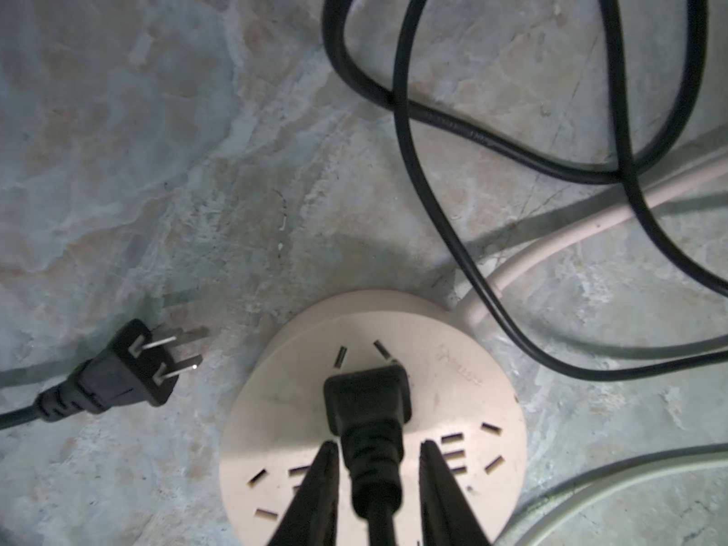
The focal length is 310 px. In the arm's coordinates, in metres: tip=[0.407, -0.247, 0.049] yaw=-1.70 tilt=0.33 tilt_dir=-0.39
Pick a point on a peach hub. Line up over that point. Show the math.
Peach hub: at (462, 378)
Spot straight below the gripper: (377, 451)
Error right in the image ≈ 0.030 m
Error up in the image ≈ 0.017 m
Image right, in the arm's axes = (cos(yaw), sin(yaw)) = (cos(-1.70), sin(-1.70)) = (-0.129, -0.992)
Image up, in the arm's axes = (-sin(yaw), cos(yaw)) = (0.992, -0.129)
Move = error right × image right + error up × image up = 0.030 × (-0.129, -0.992) + 0.017 × (0.992, -0.129) = (0.013, -0.032) m
Target = tip + move = (0.407, -0.247) + (0.013, -0.032) = (0.420, -0.279) m
Length of the move = √(0.013² + (-0.032)²) = 0.035 m
Lined up before moving (within 0.02 m)? 0.035 ≥ 0.02, so no
